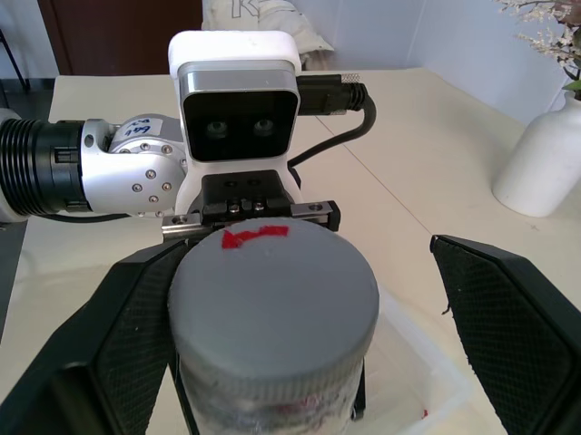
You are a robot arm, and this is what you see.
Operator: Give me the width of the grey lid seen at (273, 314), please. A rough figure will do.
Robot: around 4 centimetres
